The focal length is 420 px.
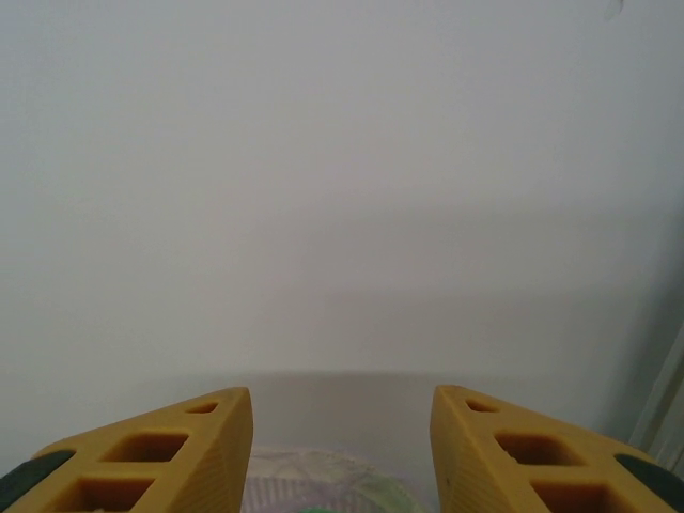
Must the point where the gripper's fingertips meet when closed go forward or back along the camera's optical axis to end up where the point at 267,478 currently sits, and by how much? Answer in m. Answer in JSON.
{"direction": "forward", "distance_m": 0.148}

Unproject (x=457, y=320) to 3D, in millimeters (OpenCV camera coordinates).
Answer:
(112, 62, 396)

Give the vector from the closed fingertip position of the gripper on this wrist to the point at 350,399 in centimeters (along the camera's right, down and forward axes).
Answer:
(1.1, 12.2, 35.7)

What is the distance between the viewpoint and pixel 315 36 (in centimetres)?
29.0

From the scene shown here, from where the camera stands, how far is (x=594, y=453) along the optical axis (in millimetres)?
63

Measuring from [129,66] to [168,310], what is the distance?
218 mm

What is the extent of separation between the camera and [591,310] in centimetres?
38.4

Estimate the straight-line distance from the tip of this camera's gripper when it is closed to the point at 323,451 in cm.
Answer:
16.0

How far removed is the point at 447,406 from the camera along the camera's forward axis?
0.08 meters

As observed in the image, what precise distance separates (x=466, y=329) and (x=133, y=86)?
1.148 feet

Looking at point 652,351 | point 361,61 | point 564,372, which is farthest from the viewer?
point 564,372

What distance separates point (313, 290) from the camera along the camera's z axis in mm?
389

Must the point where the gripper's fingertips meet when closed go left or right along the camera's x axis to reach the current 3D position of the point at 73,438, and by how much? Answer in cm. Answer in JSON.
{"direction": "left", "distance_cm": 4.4}

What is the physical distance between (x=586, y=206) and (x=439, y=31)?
181 mm

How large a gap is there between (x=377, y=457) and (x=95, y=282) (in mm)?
360

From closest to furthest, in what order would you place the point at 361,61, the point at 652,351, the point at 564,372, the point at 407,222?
the point at 361,61 → the point at 407,222 → the point at 652,351 → the point at 564,372

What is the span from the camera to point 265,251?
14.64 inches

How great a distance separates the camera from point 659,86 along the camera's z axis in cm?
29.2

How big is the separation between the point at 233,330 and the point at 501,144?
294mm

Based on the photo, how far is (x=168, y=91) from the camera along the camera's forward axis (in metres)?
0.31

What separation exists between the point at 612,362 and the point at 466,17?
34.9 centimetres

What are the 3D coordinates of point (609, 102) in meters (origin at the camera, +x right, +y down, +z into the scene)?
(0.194, -0.109, 0.300)

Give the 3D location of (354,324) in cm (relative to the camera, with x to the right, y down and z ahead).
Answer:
(1.4, 6.8, 40.4)

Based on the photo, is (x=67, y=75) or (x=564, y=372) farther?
(x=564, y=372)

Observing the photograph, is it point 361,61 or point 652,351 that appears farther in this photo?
point 652,351

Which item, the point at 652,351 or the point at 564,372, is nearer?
the point at 652,351

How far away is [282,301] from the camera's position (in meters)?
0.40
